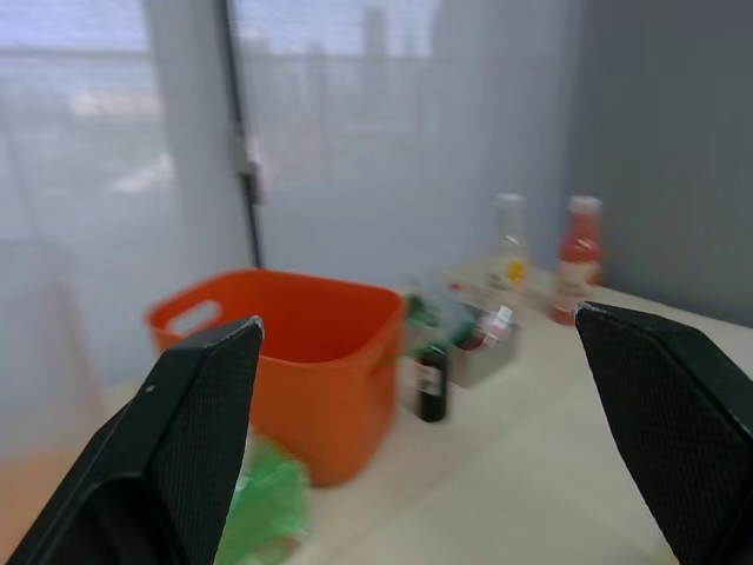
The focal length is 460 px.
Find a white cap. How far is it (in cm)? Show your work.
Location: (581, 205)
Edges: (568, 204), (601, 204)
Apparent size = 601 - 568 = 33 px
Actual size: about 4.8 cm
Distance from the camera = focal length * actual size / apparent size = 460 * 4.8 / 33 = 66.9 cm
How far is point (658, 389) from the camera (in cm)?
7.3
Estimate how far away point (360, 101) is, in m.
0.866
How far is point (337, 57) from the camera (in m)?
0.816
